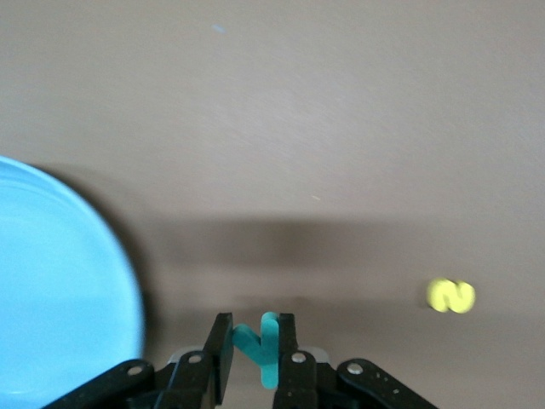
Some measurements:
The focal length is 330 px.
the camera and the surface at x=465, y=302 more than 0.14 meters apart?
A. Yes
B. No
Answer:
A
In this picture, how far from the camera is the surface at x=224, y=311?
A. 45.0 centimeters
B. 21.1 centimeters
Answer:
B
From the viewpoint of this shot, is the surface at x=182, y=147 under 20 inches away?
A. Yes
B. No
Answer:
A
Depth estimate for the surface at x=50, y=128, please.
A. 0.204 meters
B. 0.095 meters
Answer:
A
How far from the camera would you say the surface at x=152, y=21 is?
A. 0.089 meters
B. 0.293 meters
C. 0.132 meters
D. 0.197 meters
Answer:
D
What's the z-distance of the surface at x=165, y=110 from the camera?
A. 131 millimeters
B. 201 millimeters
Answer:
B
